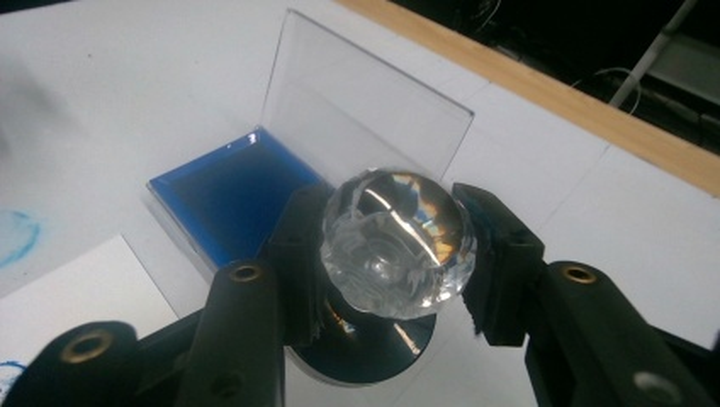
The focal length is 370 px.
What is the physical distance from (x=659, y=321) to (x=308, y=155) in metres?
0.23

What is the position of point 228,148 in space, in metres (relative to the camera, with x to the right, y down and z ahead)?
(-0.089, -0.037, 0.251)

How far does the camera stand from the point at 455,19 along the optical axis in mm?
1559

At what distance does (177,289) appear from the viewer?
7.90 inches

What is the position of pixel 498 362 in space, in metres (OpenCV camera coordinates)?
(0.071, 0.082, 0.188)

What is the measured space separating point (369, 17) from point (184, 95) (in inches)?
10.60

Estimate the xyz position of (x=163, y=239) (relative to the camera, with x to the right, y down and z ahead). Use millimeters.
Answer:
(-117, 22, 220)

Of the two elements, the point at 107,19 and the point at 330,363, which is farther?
the point at 107,19

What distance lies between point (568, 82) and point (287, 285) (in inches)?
75.70

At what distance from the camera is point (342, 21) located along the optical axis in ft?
1.39

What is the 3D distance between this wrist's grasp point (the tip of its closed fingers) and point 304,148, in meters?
0.15

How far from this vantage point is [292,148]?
0.26m

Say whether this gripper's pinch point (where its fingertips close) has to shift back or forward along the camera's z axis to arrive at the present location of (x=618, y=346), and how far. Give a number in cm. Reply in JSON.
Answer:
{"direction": "back", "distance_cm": 6.1}

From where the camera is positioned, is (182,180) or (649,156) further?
(649,156)

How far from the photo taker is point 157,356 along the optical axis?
0.06 m

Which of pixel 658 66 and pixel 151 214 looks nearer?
pixel 151 214

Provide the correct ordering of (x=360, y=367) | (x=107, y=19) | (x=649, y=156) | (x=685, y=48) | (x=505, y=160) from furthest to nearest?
(x=685, y=48) → (x=107, y=19) → (x=649, y=156) → (x=505, y=160) → (x=360, y=367)

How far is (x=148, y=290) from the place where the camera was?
7.80 inches

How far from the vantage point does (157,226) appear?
225 mm

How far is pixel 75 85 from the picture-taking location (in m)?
0.31

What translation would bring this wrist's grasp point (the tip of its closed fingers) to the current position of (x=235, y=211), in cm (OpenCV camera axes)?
(-8.3, -0.2, 10.7)

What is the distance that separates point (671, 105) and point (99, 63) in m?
1.74

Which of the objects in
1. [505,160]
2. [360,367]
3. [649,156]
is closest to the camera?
[360,367]

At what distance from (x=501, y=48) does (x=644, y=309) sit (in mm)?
1905

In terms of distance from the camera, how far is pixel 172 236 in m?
0.22

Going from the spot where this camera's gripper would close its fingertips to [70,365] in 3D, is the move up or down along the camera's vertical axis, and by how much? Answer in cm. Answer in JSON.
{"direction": "down", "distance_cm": 1.6}

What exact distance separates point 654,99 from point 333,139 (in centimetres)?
164.4
